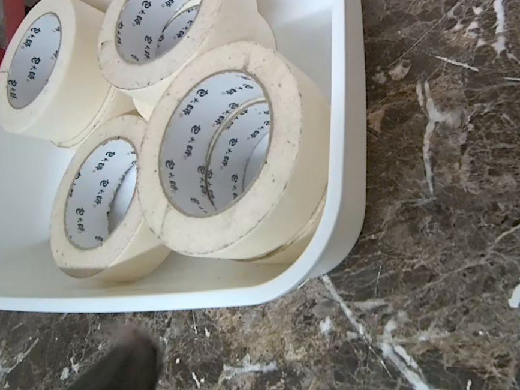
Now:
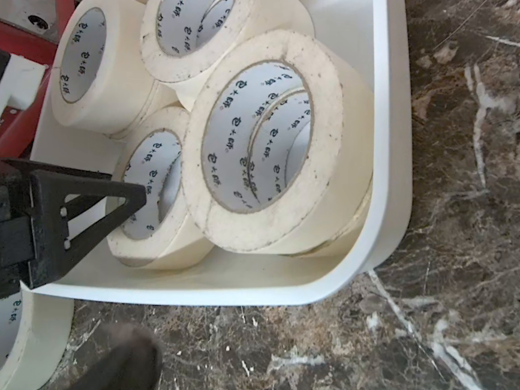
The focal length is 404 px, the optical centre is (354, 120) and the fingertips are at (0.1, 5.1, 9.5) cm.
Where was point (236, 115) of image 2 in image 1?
[196, 123]
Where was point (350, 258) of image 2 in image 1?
[304, 259]
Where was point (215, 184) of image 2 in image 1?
[171, 190]
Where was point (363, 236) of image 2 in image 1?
[317, 238]
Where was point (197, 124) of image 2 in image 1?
[155, 130]
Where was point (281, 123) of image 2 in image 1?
[240, 133]
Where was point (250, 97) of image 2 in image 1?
[210, 106]
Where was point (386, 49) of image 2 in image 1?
[343, 64]
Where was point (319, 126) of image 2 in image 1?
[278, 132]
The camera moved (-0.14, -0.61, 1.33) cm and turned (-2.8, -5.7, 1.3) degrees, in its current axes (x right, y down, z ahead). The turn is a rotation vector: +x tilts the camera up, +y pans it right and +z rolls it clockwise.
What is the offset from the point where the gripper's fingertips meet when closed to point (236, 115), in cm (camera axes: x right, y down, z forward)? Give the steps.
Same point in image 1: (196, 123)
Lens distortion: small
With the camera's turn undone = (196, 123) rotated by (2.8, 5.7, -1.3) degrees = (241, 106)
Shift in y = 106 - 115 = -9 px, too small to triangulate
Estimated depth ≈ 25.3 cm
Right of the camera = (x - centre x) · depth / focal length = (236 - 354) · 25.3 / 404 = -7.4 cm
Down from the camera = (y - centre y) · depth / focal length = (115 - 120) · 25.3 / 404 = -0.3 cm
Offset = (right, down, depth) - fingertips = (-7.4, -0.3, 25.3) - (0.1, 5.1, 9.5) = (-7.5, -5.4, 15.8) cm
Is that point where the fingertips would close? no
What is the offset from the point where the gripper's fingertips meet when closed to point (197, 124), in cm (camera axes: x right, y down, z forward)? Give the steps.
Same point in image 1: (155, 130)
Lens distortion: small
With the camera's turn undone = (155, 130) rotated by (2.8, 5.7, -1.3) degrees = (203, 114)
Shift in y = 114 - 124 = -10 px
Pixels from centre = 114 - 120 = -6 px
Depth = (focal length · move down - pixels from centre · move ahead) / shift = (404 · (-0.61) - (-6) · 1.33) / (-10) = (-246.44 - (-7.98)) / (-10) = -238.46 / (-10) = 23.8 cm
Right of the camera = (x - centre x) · depth / focal length = (197 - 354) · 23.8 / 404 = -9.2 cm
Down from the camera = (y - centre y) · depth / focal length = (124 - 120) · 23.8 / 404 = 0.2 cm
Offset = (right, down, depth) - fingertips = (-9.2, 0.2, 23.8) - (0.1, 5.1, 9.5) = (-9.3, -4.9, 14.3) cm
Is that point where the fingertips would close? no
